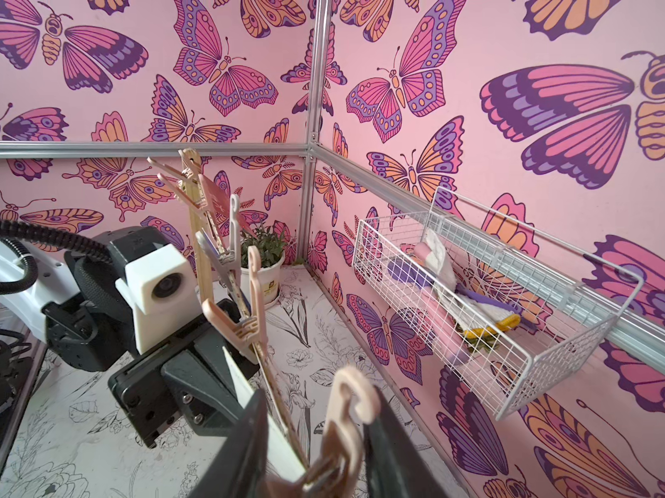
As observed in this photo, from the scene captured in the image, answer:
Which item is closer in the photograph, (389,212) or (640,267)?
(640,267)

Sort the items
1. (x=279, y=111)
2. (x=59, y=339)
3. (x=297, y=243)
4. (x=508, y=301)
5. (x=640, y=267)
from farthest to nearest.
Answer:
(x=297, y=243), (x=279, y=111), (x=508, y=301), (x=640, y=267), (x=59, y=339)

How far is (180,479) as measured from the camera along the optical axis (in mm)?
465

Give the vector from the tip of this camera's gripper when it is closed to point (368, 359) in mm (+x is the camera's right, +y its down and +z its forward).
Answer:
(94, 213, 634)

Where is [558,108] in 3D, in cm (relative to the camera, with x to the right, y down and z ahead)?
(28.2, -16.5, 36.7)

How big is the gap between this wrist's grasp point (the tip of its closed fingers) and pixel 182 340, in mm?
150

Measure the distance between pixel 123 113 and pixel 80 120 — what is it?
90 millimetres

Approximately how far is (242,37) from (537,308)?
0.825m

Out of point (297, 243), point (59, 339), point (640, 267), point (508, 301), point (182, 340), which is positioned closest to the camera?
point (182, 340)

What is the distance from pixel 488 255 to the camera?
1.417ft

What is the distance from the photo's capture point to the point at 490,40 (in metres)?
0.422

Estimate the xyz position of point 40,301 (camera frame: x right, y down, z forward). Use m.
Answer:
(-0.246, 0.041, 0.220)

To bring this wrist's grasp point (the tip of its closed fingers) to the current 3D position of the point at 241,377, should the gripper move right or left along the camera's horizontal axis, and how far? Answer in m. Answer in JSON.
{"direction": "left", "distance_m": 0.051}

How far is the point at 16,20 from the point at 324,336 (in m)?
0.909

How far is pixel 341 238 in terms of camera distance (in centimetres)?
84.8

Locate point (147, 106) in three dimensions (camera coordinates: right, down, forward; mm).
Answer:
(-455, -328, 655)

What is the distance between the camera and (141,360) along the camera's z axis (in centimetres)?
18.6

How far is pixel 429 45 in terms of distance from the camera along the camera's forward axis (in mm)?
506

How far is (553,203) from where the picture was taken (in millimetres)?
385

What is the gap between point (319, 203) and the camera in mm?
934

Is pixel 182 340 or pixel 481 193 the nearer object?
pixel 182 340

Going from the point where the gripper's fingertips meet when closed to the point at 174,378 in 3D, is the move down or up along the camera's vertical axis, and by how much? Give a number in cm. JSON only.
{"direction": "down", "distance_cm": 3.2}

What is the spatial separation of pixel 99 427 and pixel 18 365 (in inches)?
10.13

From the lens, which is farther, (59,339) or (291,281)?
(291,281)

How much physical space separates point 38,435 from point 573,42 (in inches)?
38.93

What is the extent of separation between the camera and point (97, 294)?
196mm
